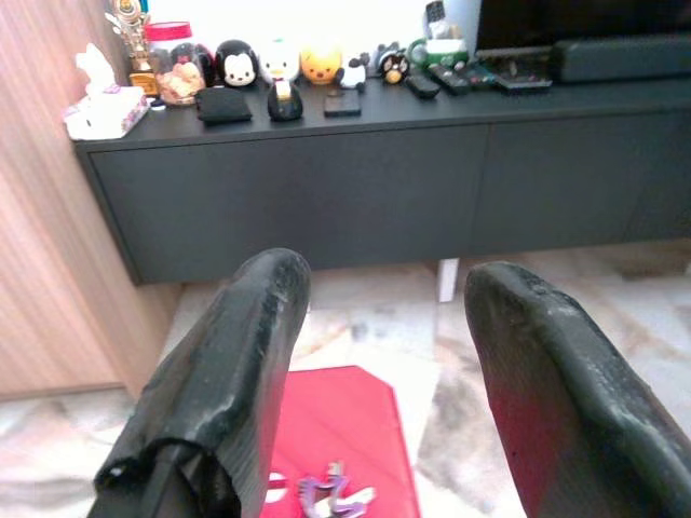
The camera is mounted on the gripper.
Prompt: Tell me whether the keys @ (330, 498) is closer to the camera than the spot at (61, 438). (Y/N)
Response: Y

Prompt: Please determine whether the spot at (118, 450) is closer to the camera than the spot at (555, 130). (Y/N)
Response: Y

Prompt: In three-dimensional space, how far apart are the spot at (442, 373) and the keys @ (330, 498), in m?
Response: 0.716 m

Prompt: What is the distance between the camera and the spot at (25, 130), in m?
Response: 0.683 m

